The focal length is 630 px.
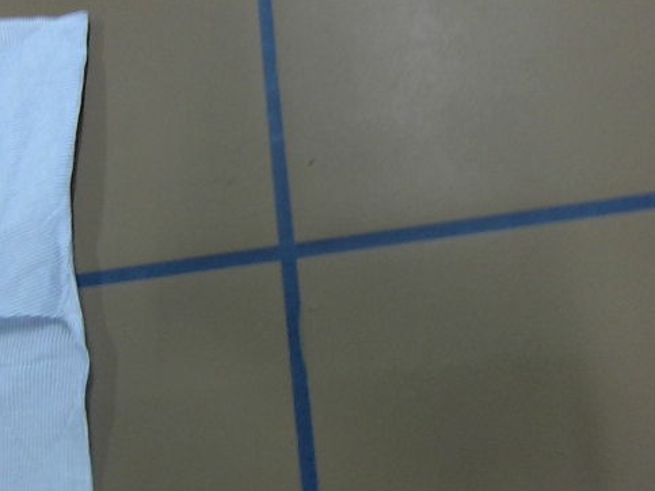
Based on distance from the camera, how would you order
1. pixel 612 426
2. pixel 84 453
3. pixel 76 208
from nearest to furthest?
pixel 612 426, pixel 84 453, pixel 76 208

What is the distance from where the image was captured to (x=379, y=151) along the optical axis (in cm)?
39.5

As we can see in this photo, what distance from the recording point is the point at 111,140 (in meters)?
0.425

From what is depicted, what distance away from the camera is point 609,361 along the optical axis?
0.346m

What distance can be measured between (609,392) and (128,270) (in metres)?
0.292

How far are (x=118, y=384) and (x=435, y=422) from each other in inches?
7.51

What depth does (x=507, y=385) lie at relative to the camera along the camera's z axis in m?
0.349

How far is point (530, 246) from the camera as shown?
14.45 inches

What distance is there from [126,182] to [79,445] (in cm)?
16.9

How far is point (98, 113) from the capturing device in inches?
16.99

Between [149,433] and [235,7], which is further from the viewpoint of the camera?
[235,7]

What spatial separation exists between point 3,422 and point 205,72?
26.1 centimetres

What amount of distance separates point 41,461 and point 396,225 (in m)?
0.258

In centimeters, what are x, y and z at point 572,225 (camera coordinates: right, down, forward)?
(14.1, -1.1, 36.7)

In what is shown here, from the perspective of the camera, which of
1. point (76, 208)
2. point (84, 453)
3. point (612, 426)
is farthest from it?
point (76, 208)

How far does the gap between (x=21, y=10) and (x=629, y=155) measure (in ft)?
1.425

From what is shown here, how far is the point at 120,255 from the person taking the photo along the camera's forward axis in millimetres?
401

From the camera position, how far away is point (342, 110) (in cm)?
40.5

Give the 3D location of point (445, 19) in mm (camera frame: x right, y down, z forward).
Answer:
(76, -147, 412)

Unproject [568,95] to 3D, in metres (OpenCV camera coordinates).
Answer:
(0.146, -0.091, 0.387)

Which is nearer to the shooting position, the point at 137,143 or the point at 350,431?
the point at 350,431

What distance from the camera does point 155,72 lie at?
0.433 metres
